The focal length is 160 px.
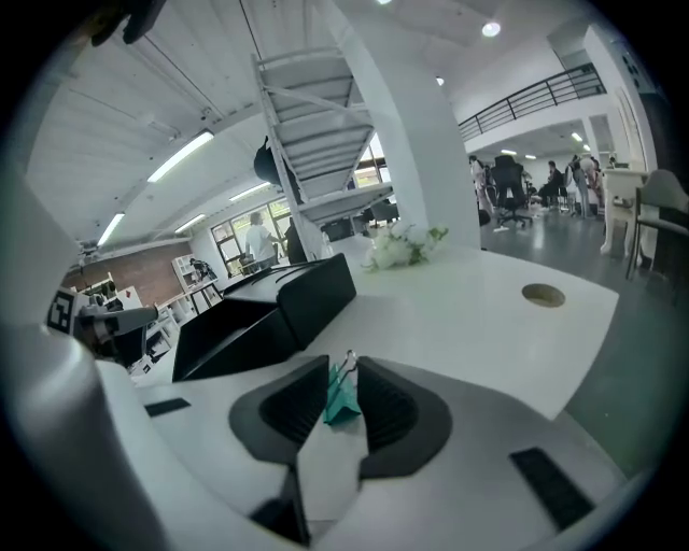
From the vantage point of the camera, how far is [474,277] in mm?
225

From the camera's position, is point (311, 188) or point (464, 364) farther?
point (311, 188)

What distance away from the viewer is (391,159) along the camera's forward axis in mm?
553

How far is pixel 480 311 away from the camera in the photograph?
6.13 inches

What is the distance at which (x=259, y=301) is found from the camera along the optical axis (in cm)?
19.1

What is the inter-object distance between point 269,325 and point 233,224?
5.428 m

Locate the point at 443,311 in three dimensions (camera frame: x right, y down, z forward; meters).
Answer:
(0.118, 0.042, 0.181)

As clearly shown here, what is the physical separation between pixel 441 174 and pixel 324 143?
83.0 centimetres

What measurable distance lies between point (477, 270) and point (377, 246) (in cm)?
22.4

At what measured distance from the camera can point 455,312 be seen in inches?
6.74

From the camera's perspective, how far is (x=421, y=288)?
24.5cm

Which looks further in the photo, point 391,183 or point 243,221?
point 243,221

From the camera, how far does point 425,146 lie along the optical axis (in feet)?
1.361

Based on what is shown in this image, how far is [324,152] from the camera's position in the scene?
3.279 feet

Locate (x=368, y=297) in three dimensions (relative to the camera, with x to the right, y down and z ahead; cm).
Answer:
(3.6, 3.4, 27.0)

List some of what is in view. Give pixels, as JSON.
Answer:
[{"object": "green binder clip", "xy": [339, 400]}]

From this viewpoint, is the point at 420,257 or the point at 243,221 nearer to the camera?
the point at 420,257

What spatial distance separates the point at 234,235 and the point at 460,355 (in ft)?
18.103
